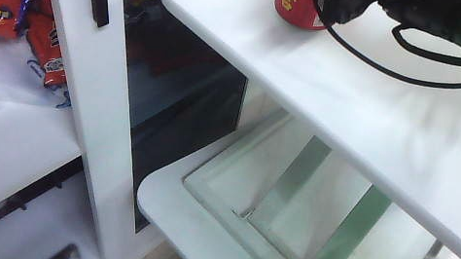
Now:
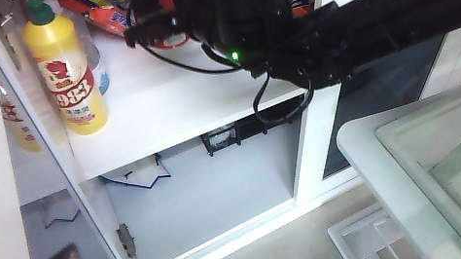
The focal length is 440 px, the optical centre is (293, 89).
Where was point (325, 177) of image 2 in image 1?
[138, 231]
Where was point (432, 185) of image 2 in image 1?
[251, 236]
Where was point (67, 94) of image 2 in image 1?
out of view
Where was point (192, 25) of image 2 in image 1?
out of view
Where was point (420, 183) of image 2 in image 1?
[238, 236]
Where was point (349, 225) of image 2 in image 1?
out of view
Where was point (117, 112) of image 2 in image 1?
out of view
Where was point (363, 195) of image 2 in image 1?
hidden
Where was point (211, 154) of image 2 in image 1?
out of view
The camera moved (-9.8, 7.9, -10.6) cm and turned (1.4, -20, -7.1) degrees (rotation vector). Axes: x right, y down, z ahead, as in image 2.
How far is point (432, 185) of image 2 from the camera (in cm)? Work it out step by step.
In image 1: (251, 236)
Lens distortion: small
Corrected for the turn = (251, 236) rotated by (-1.4, 20, 7.1) degrees = (388, 255)
Parallax in y = 255 − 185 = 70 px
Pixels from centre = 255 − 89 = 166 px
Depth = (focal length × move down − pixels from centre × move ahead) / parallax = (440 × 7.9 − 166 × (-10.6)) / 70 = (3476 − (-1759.6)) / 70 = 5235.6 / 70 = 74.8 cm
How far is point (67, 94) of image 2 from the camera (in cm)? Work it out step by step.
In image 1: out of view, so can't triangulate
Estimated depth ≈ 60.9 cm
